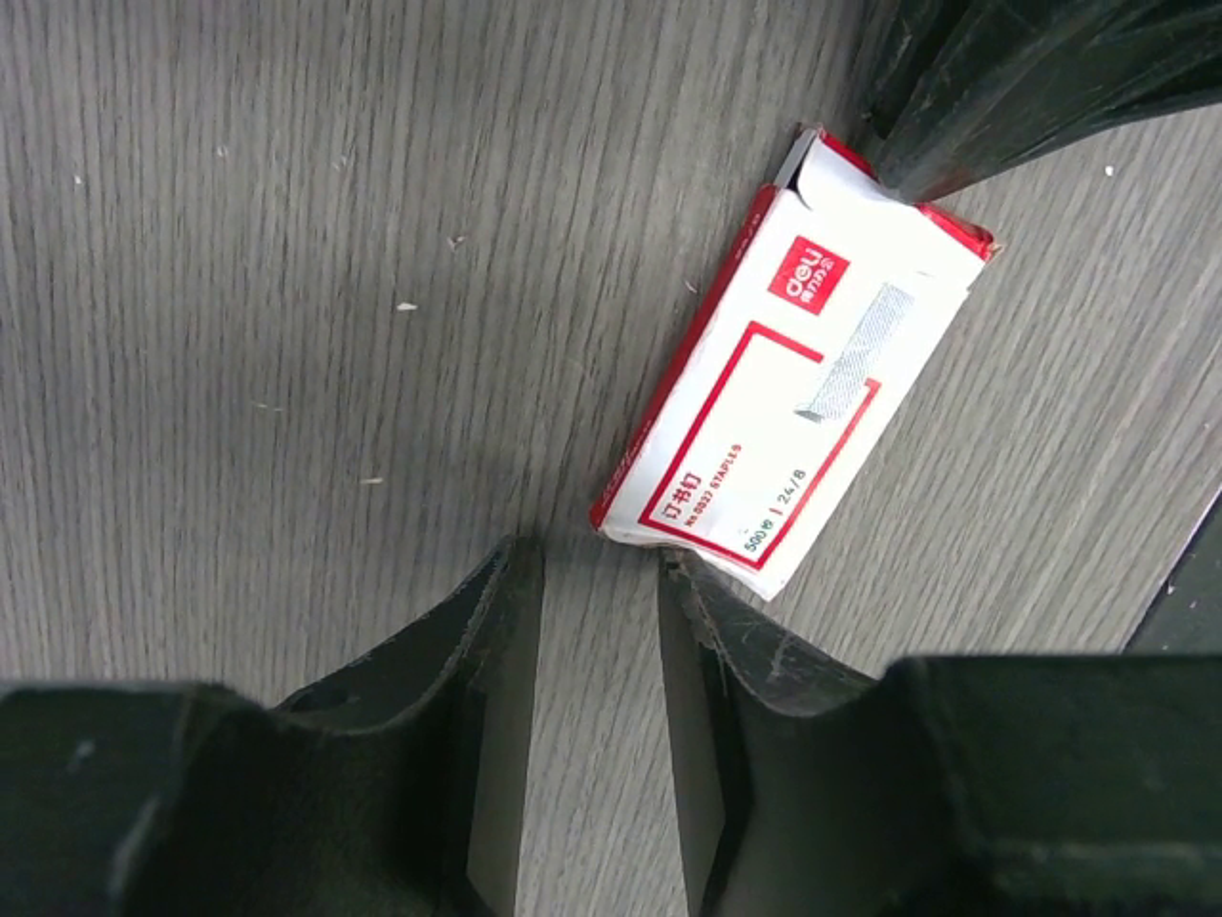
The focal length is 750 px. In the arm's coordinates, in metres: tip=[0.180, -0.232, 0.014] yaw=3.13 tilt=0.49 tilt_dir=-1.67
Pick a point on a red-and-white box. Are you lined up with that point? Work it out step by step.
Red-and-white box: at (842, 285)
Going straight down, the gripper lands at: (595, 547)
Offset right in the image ≈ 0.040 m
Offset up in the image ≈ 0.054 m
Image right, in the arm's axes = (cos(yaw), sin(yaw)) = (cos(3.13), sin(3.13)) = (-1.000, 0.012)
Image up, in the arm's axes = (-sin(yaw), cos(yaw)) = (-0.012, -1.000)
Move = offset right * image right + offset up * image up = 0.040 * (-1.000, 0.012) + 0.054 * (-0.012, -1.000) = (-0.041, -0.054) m
New position = tip + move = (0.180, -0.232) + (-0.041, -0.054) = (0.139, -0.286) m
Distance to move = sqrt((-0.041)^2 + (-0.054)^2) = 0.068 m
Lined up (within 0.02 m)? 0.068 >= 0.02, so no
